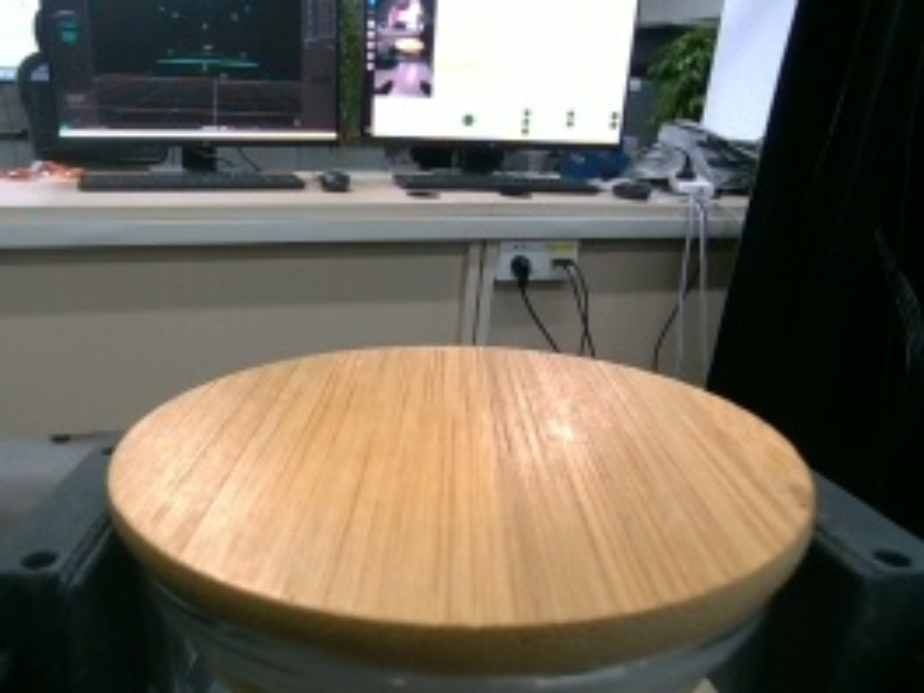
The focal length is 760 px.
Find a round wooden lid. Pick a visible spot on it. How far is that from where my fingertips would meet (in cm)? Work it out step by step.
Where the fingertips would meet: at (431, 470), depth ≈ 11.4 cm
Round wooden lid: at (432, 509), depth ≈ 7.1 cm
Ahead = object depth - fingertip depth = 7.1 - 11.4 = -4.3 cm
Right of the fingertips ≈ -0.4 cm
Down from the fingertips ≈ 0.1 cm
Total distance = √(ahead² + right² + down²) = √((-4.3)² + (-0.4)² + 0.1²) = 4.3 cm
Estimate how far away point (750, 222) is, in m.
1.228
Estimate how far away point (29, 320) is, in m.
1.276
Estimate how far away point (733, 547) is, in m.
0.064
